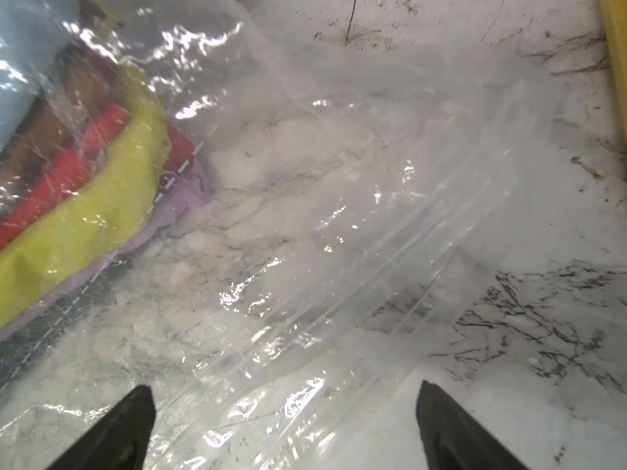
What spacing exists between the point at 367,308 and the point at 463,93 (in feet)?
0.508

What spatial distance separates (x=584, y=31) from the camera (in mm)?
219

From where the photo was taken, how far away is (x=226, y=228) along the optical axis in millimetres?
221

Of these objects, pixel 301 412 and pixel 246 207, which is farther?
pixel 246 207

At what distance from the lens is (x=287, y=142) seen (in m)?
0.232

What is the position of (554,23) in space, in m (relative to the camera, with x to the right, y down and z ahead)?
(0.166, -0.137, 0.224)

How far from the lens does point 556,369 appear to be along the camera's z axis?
0.170 m

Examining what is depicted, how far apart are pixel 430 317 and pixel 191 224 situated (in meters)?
0.178

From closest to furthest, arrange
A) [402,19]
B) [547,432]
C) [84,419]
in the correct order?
[547,432] < [84,419] < [402,19]

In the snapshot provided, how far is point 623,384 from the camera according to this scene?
16.5 centimetres

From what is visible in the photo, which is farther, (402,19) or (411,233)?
(402,19)

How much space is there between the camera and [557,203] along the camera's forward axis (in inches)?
7.55

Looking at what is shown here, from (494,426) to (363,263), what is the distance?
0.343 ft

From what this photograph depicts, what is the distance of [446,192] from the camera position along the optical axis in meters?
0.203

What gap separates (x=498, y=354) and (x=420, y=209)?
0.088 meters

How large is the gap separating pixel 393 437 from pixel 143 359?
172mm

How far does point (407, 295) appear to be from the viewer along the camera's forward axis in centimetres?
19.0

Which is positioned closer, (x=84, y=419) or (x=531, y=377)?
(x=531, y=377)

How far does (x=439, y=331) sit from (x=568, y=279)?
74 mm

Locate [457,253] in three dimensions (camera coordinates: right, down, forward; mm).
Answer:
(87, 11, 193)

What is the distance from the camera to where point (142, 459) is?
0.084 meters

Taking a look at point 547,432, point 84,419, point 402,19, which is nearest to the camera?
point 547,432

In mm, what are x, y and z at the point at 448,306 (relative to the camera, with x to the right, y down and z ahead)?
(79, 39, 186)
